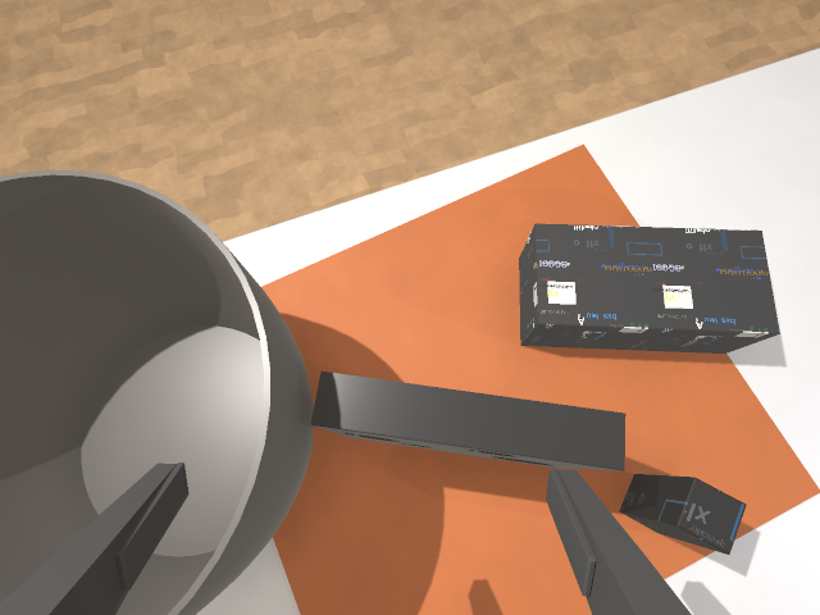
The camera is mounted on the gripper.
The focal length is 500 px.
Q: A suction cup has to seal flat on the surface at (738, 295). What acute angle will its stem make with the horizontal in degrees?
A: 90 degrees
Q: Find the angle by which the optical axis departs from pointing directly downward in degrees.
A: 17 degrees
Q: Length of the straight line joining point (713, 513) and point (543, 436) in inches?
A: 4.7 in
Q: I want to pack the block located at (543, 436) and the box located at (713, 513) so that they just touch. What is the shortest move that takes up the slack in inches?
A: 2.1 in
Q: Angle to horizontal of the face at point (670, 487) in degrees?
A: 90 degrees
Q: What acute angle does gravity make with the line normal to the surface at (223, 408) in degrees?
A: 0 degrees
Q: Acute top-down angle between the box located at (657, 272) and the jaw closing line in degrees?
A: 2 degrees
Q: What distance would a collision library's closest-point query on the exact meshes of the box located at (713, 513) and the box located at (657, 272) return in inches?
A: 3.7 in
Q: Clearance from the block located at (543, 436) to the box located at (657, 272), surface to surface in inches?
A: 2.4 in
